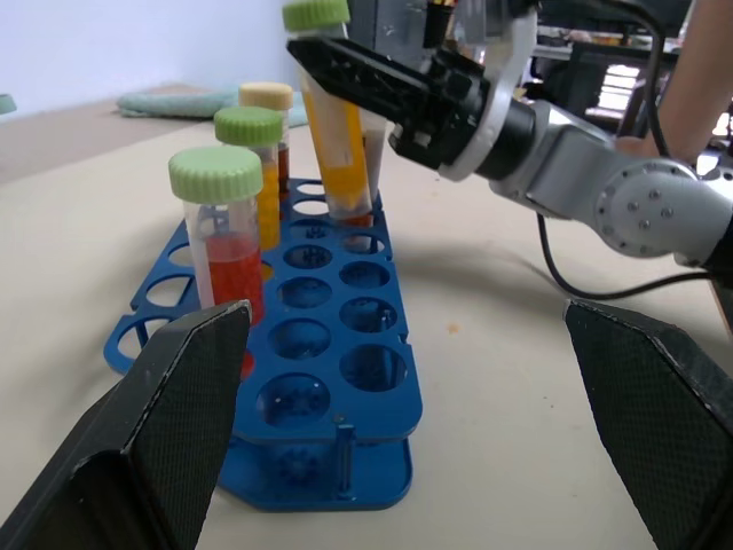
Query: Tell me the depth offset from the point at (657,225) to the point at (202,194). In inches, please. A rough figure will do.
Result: -3 inches
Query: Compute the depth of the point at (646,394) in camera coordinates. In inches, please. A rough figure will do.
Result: 3 inches
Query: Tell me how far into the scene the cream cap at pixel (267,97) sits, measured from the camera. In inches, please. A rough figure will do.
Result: 11 inches
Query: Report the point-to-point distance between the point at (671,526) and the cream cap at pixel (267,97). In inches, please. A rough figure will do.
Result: 11 inches
